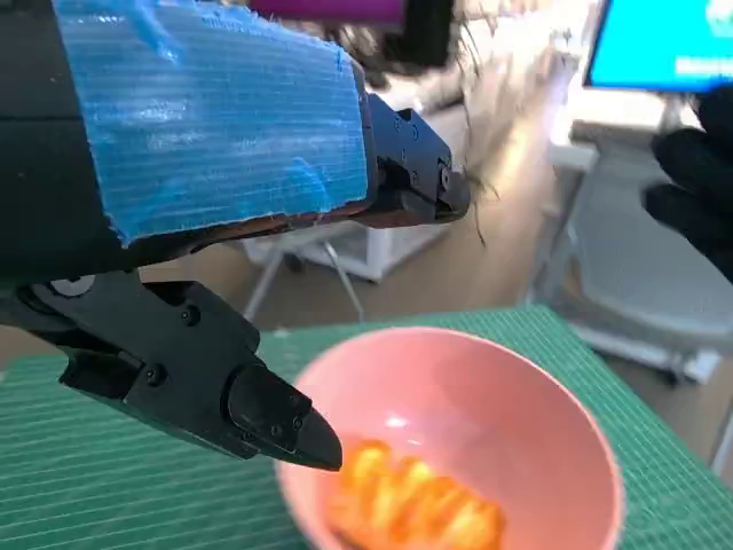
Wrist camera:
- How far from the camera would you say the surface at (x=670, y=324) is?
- Roughly 100.3 cm from the viewpoint.
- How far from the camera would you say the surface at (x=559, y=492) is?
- Roughly 27.7 cm from the viewpoint.
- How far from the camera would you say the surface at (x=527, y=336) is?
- Roughly 50.2 cm from the viewpoint.
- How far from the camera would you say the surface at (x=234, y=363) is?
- Roughly 9.0 cm from the viewpoint.
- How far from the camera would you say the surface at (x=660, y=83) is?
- Roughly 101.6 cm from the viewpoint.
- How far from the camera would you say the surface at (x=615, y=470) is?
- Roughly 25.7 cm from the viewpoint.
